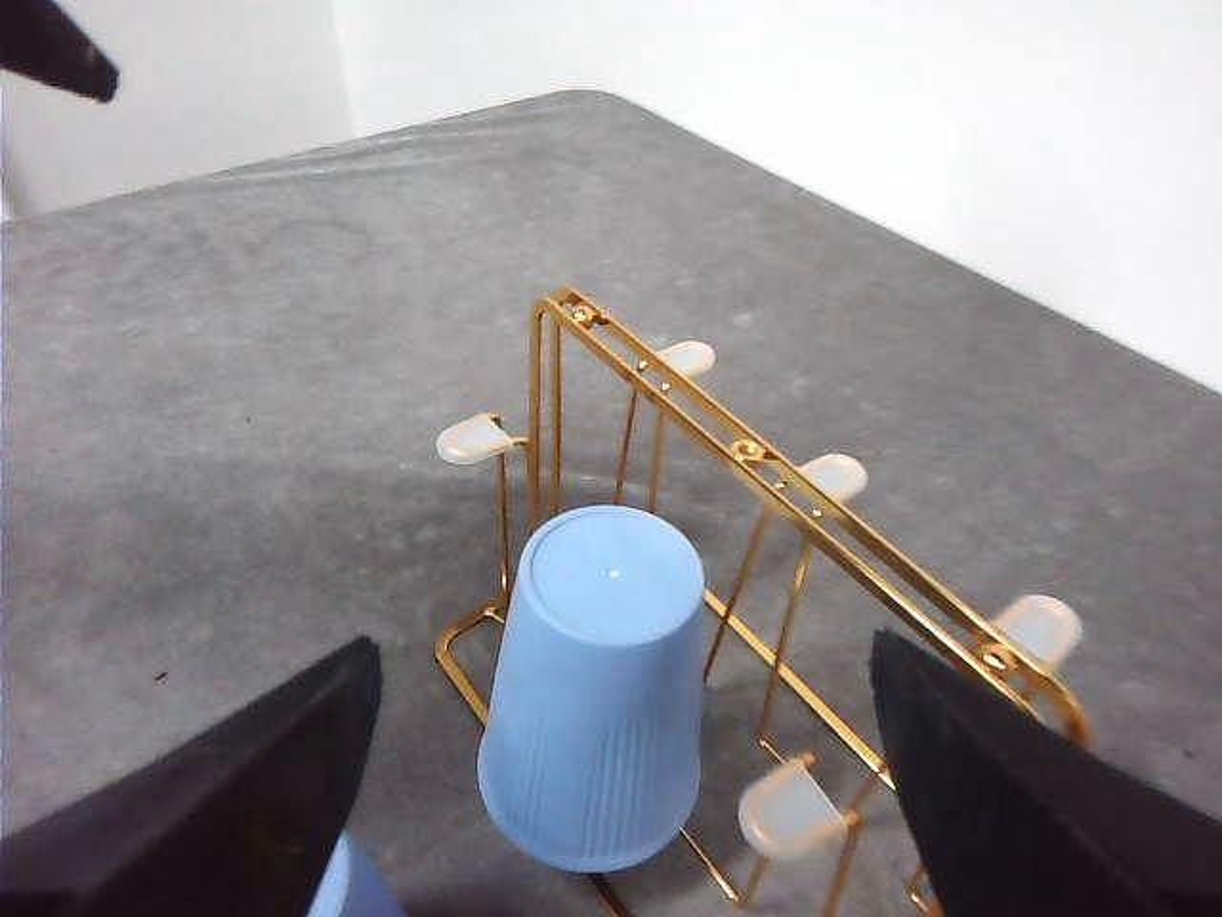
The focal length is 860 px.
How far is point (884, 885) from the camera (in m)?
0.339
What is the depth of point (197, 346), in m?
0.573
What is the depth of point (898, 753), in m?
0.111
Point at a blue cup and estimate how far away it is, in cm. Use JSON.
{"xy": [592, 736], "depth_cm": 26.0}
